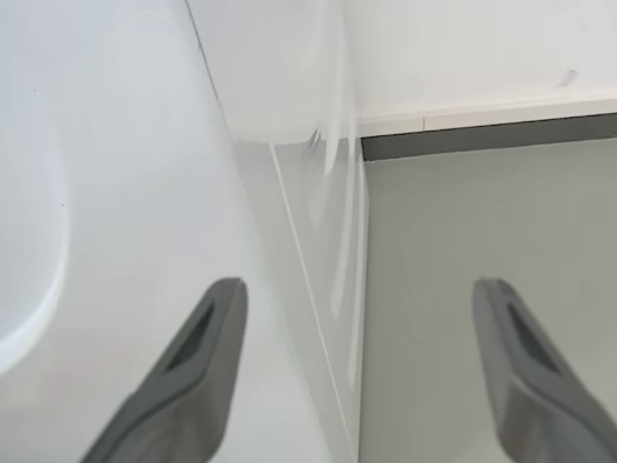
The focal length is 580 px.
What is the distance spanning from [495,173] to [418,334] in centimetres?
33.2

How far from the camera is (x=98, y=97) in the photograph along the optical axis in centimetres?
23.0

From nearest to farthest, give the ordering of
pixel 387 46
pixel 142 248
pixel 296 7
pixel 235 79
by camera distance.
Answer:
pixel 235 79
pixel 142 248
pixel 296 7
pixel 387 46

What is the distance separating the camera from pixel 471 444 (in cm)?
53.8

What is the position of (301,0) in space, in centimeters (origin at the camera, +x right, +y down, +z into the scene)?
(-0.5, -16.7, 42.6)

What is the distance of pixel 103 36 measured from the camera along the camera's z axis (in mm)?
214

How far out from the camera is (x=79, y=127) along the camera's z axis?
0.785 ft

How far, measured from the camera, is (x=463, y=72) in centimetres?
83.6

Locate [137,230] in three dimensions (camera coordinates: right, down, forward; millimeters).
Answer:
(-79, -1, 273)

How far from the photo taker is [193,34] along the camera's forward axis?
213 mm

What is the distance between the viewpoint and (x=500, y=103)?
85.5cm

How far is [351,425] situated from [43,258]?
30.3 centimetres

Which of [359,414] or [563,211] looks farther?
[563,211]

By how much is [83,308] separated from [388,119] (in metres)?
0.67

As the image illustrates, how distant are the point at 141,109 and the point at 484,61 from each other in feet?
2.28

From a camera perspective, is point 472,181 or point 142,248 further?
point 472,181

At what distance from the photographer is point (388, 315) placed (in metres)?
0.69

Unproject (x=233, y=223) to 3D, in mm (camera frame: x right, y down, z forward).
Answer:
(-34, -4, 266)

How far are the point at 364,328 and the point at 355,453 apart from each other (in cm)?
19.5

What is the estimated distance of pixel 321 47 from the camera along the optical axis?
1.697 ft

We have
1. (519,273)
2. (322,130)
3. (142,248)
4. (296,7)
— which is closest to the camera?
(142,248)

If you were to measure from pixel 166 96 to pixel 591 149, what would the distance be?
80.0cm

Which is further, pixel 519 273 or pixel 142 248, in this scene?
pixel 519 273
